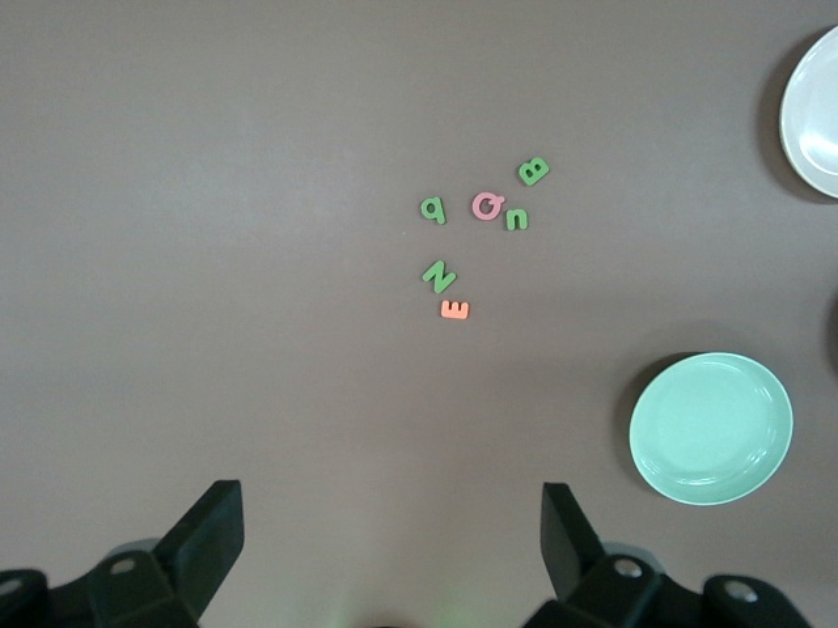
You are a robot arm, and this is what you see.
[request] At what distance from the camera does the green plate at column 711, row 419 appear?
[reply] 64.1 cm
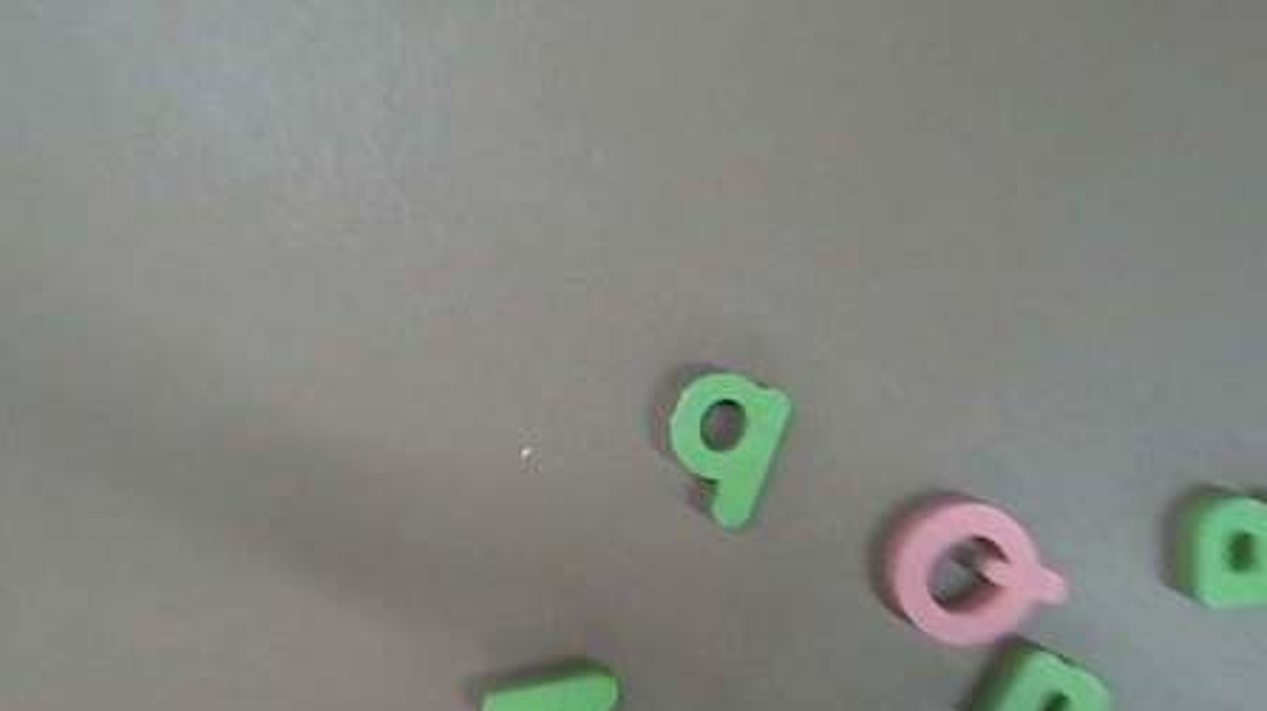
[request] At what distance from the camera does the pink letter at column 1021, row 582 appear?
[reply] 24.8 cm
